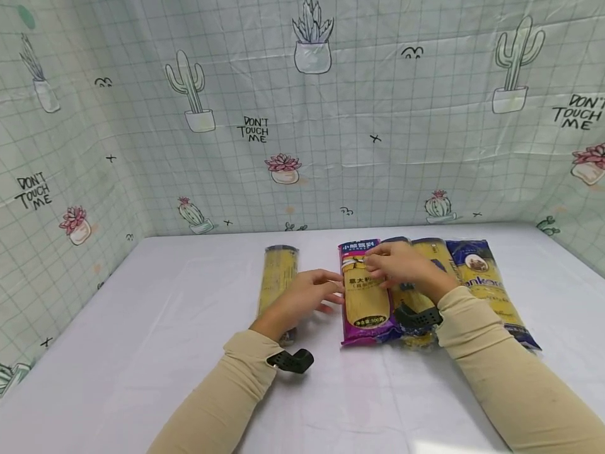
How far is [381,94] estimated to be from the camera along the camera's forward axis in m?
0.595

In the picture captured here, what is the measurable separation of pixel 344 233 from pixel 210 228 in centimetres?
35.5

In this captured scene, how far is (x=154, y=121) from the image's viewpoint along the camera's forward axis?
0.653m

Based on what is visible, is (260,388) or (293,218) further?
(293,218)

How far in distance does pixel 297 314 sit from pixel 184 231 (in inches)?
20.02

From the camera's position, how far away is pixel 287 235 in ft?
2.647

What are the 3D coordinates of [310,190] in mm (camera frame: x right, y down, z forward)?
(18, -98, 745)

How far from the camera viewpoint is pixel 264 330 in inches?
16.53

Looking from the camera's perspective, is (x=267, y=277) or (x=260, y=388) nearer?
(x=260, y=388)

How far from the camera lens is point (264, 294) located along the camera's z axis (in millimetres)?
574

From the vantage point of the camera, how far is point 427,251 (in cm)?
66.0

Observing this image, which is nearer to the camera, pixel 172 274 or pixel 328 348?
pixel 328 348

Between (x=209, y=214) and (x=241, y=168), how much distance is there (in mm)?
181

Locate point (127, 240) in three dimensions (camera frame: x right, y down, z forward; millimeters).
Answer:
(-432, 36, 731)

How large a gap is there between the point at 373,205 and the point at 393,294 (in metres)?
0.287

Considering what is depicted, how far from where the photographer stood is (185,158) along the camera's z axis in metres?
0.696

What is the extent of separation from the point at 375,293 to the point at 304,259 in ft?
0.670

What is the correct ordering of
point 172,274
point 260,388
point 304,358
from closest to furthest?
1. point 260,388
2. point 304,358
3. point 172,274

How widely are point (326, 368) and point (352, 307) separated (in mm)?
123

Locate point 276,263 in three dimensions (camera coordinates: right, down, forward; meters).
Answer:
(-0.057, 0.086, 0.656)

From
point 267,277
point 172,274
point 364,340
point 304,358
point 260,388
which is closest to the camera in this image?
point 260,388

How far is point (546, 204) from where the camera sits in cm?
72.4

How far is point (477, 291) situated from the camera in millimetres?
556
